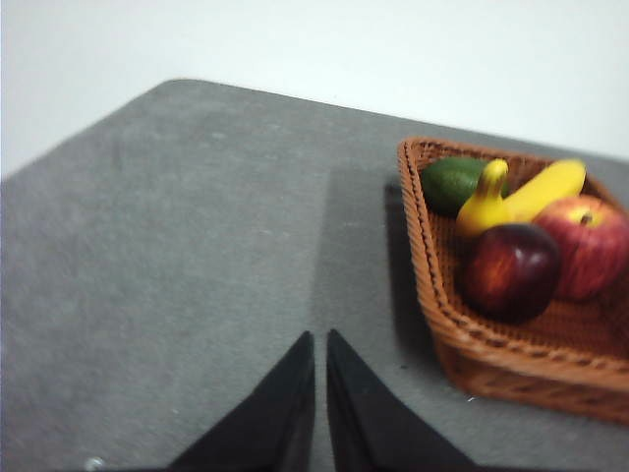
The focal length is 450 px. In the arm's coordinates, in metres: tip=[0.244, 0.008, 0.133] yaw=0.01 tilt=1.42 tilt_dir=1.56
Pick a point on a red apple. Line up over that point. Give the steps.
Red apple: pixel (588, 244)
Where the gripper would land: below the picture
Error right in the picture ≈ 0.190 m
Error up in the picture ≈ 0.172 m
Picture right, in the arm's axes = (cos(yaw), sin(yaw)) = (cos(0.01), sin(0.01)) = (1.000, 0.010)
Picture up, in the arm's axes = (-sin(yaw), cos(yaw)) = (-0.010, 1.000)
Move = error right × picture right + error up × picture up = 0.190 × (1.000, 0.010) + 0.172 × (-0.010, 1.000) = (0.188, 0.174) m
Goal = tip + move = (0.244, 0.008) + (0.188, 0.174) = (0.432, 0.182) m
Length of the move = √(0.188² + 0.174²) = 0.256 m
Lined up to begin with (within 0.02 m)? 0.256 ≥ 0.02, so no
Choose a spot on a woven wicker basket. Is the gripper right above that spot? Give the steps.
Woven wicker basket: pixel (512, 370)
Where the gripper would land: below the picture
Error right in the picture ≈ 0.103 m
Error up in the picture ≈ 0.065 m
Picture right, in the arm's axes = (cos(yaw), sin(yaw)) = (cos(0.01), sin(0.01)) = (1.000, 0.010)
Picture up, in the arm's axes = (-sin(yaw), cos(yaw)) = (-0.010, 1.000)
Move = error right × picture right + error up × picture up = 0.103 × (1.000, 0.010) + 0.065 × (-0.010, 1.000) = (0.102, 0.066) m
Goal = tip + move = (0.244, 0.008) + (0.102, 0.066) = (0.346, 0.074) m
Length of the move = √(0.102² + 0.066²) = 0.121 m
Lined up (within 0.02 m)? 0.121 ≥ 0.02, so no
